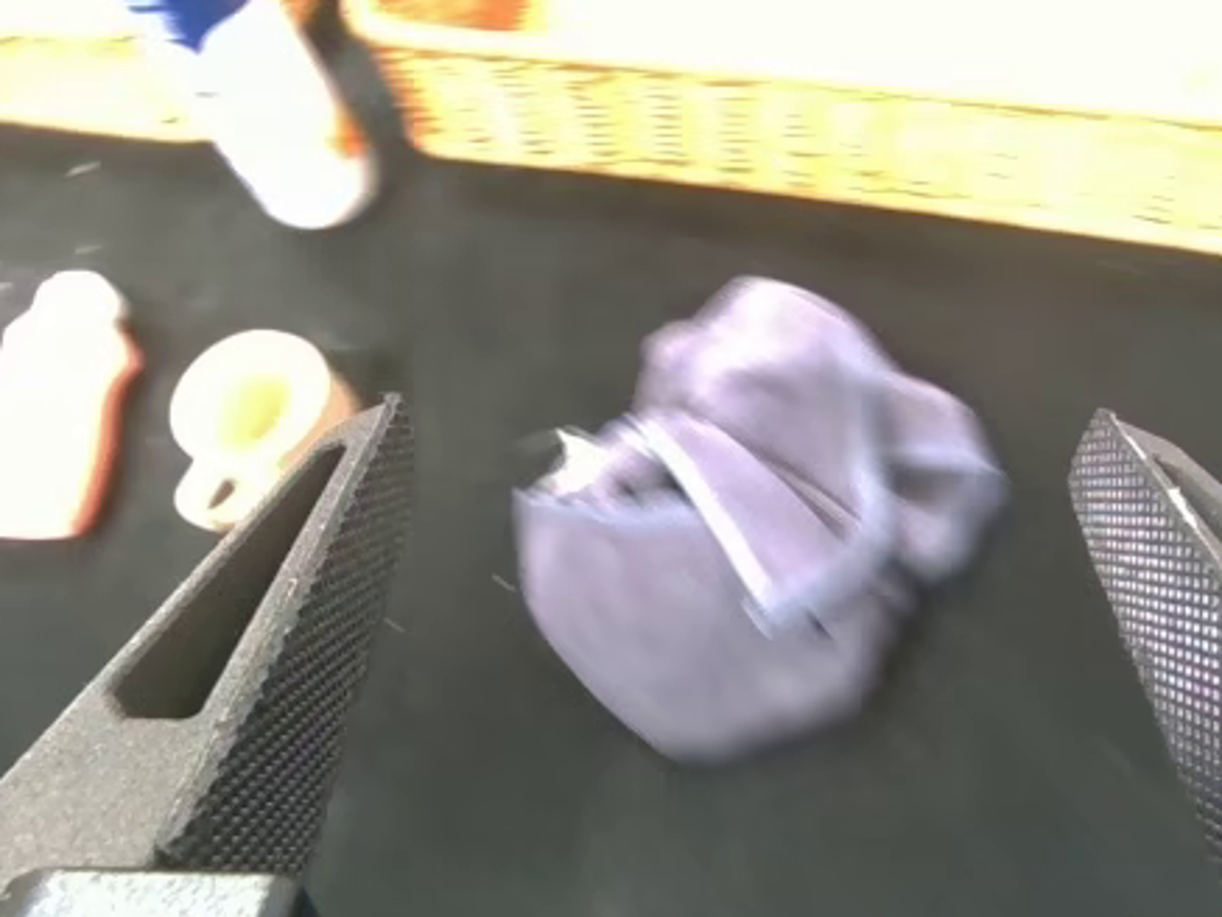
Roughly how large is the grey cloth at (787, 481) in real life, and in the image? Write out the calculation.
Actual size ≈ 13.7 cm
Edge pixels: (602, 700), (890, 361)
Size in pixels = √((890 − 602)² + (700 − 361)²) = 445 px
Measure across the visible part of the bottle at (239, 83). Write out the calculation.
Actual size ≈ 5.2 cm
Edge pixels: (194, 116), (303, 38)
Size in pixels = √((303 − 194)² + (116 − 38)²) = 134 px
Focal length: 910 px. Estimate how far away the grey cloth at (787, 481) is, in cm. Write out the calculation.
Distance = focal length × actual size ÷ size in pixels = 910 × 13.7 ÷ 445 = 28.0 cm
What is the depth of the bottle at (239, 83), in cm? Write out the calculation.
Distance = focal length × actual size ÷ size in pixels = 910 × 5.2 ÷ 134 = 35.3 cm
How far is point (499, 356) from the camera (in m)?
0.363
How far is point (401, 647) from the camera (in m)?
0.320
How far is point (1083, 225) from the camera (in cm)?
33.8
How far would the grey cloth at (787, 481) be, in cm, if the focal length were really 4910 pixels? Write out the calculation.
Distance = focal length × actual size ÷ size in pixels = 4910 × 13.7 ÷ 445 = 151.2 cm
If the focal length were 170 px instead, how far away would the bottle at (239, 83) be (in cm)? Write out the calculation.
Distance = focal length × actual size ÷ size in pixels = 170 × 5.2 ÷ 134 = 6.6 cm
